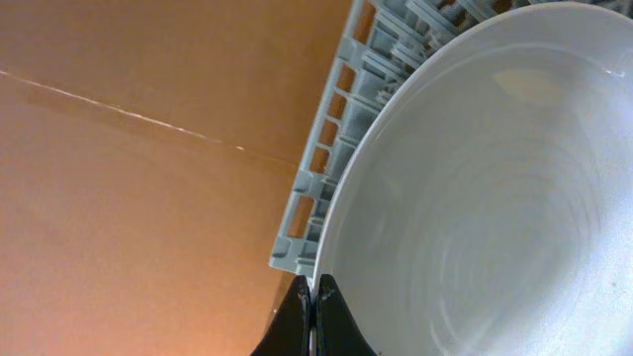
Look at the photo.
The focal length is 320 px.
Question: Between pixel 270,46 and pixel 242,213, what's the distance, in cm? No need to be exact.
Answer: Around 27 cm

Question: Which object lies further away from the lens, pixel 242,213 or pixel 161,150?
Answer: Pixel 242,213

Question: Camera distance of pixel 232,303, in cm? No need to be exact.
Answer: Around 56 cm

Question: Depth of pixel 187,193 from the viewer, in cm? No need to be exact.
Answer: Around 49 cm

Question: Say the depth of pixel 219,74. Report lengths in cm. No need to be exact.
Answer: Around 48 cm

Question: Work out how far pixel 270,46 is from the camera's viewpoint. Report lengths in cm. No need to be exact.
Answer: Around 51 cm

